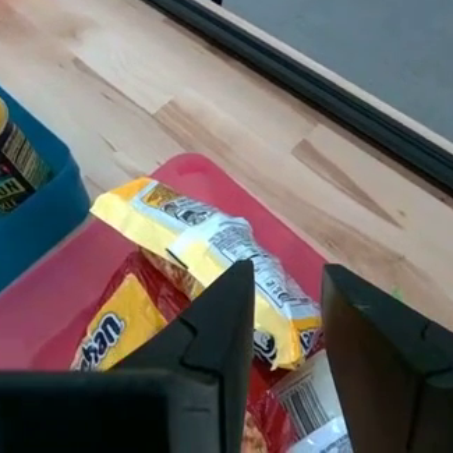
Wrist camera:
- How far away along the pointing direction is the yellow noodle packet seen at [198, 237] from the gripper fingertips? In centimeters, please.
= 9.0
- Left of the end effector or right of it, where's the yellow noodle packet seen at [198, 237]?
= left
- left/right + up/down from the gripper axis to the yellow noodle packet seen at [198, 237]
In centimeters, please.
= 3.3 to the left, 2.9 down
